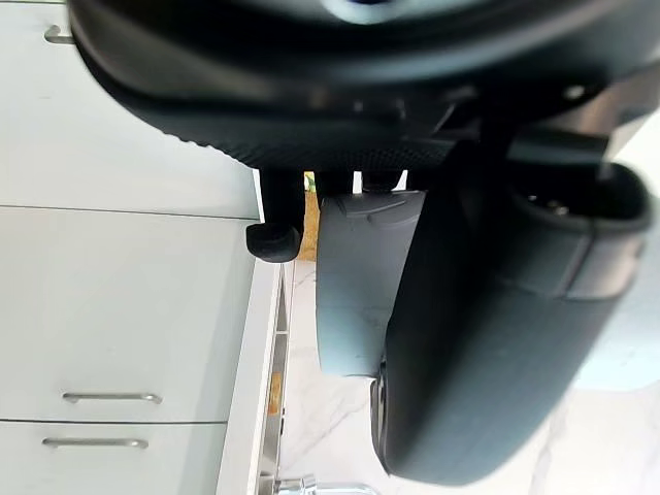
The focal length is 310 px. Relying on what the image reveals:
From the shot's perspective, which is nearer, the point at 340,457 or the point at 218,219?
the point at 218,219

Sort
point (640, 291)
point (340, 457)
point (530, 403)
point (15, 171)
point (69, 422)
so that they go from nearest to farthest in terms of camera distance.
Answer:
1. point (530, 403)
2. point (640, 291)
3. point (69, 422)
4. point (15, 171)
5. point (340, 457)

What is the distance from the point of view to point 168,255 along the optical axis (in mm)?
606

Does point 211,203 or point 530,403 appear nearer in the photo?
point 530,403

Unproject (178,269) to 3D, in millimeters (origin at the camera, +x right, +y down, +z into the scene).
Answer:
(-319, 14, 594)

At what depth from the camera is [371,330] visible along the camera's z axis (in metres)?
0.099

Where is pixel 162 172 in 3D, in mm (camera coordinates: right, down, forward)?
(-350, -172, 592)

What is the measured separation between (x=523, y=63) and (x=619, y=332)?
109 millimetres

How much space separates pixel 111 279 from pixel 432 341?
671 mm

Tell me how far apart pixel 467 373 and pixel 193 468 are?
1.715 feet

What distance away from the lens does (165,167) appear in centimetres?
58.4

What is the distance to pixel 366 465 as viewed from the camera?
0.943m

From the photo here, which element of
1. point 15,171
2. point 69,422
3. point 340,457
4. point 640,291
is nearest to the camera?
point 640,291

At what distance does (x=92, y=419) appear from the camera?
446 millimetres

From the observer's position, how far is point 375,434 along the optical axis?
0.336ft

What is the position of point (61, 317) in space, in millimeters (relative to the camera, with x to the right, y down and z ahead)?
(-479, 92, 517)

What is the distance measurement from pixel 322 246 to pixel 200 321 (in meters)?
0.522

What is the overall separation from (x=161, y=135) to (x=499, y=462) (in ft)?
2.107

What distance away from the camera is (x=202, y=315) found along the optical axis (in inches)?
21.79

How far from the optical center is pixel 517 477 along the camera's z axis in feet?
3.174

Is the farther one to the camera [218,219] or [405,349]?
[218,219]

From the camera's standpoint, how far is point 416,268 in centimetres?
6.9

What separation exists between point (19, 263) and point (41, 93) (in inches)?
11.99
